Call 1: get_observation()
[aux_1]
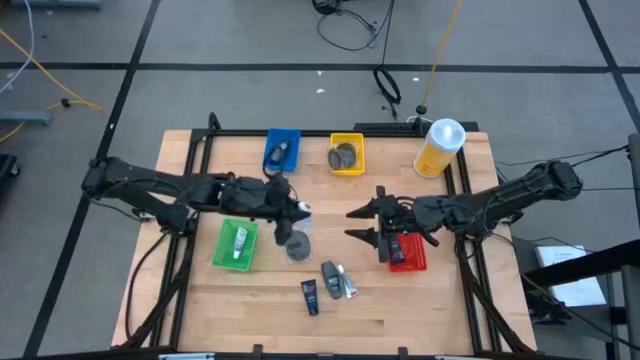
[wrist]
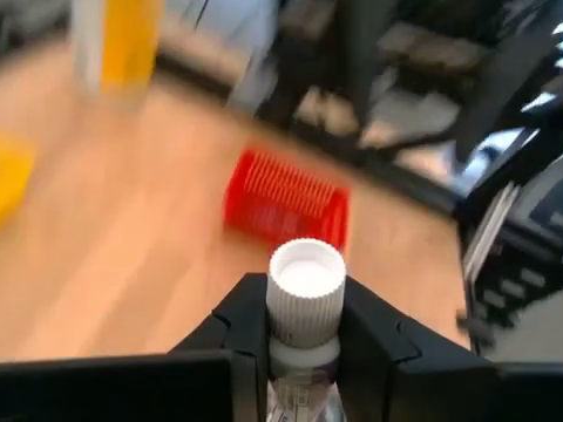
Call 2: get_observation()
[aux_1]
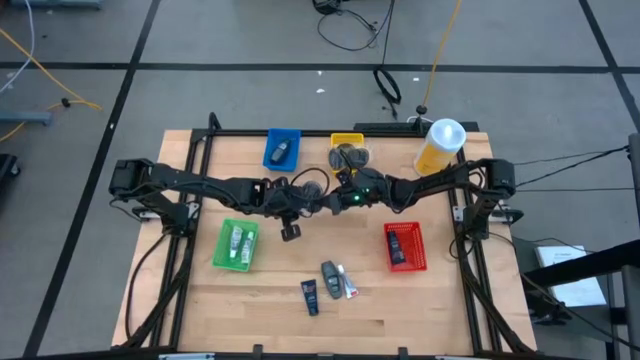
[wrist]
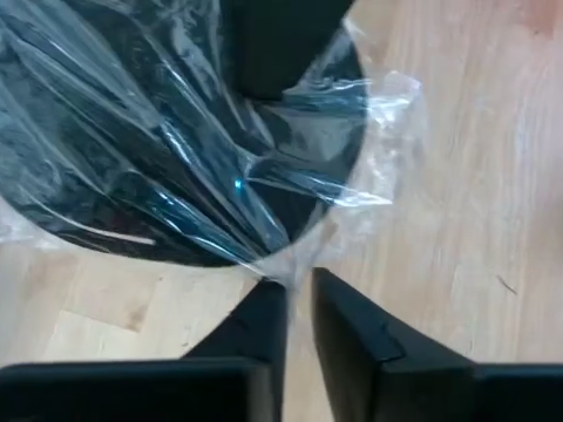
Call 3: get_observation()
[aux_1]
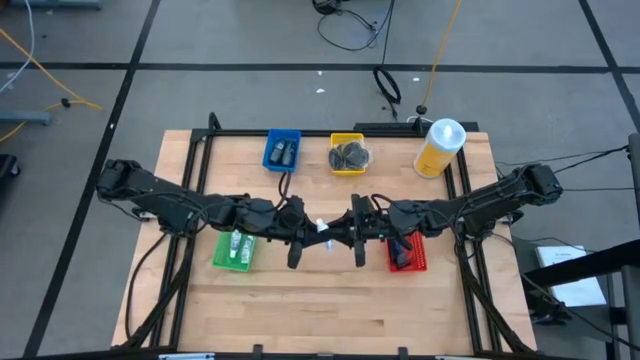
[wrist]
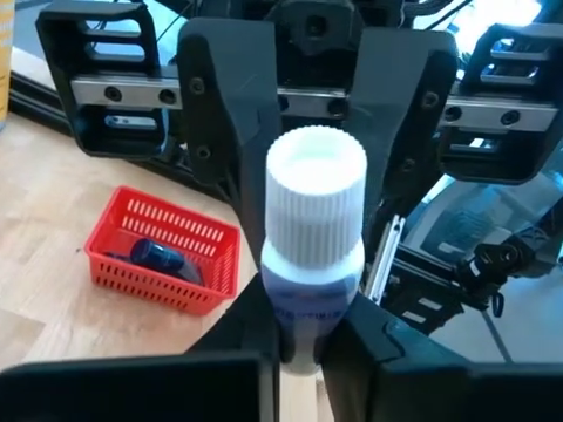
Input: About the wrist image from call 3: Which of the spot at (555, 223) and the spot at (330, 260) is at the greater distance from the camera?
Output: spot at (555, 223)
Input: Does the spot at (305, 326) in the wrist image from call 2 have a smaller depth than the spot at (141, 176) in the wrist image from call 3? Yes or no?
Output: yes
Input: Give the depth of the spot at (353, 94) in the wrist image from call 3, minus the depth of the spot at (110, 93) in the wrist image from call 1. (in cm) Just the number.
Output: -40.2
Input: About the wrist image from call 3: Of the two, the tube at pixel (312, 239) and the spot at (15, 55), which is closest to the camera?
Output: tube at pixel (312, 239)
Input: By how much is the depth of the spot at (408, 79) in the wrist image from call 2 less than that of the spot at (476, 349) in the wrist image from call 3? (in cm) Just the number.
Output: 186.7
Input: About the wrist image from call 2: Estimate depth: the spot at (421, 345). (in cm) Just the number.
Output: 6.5
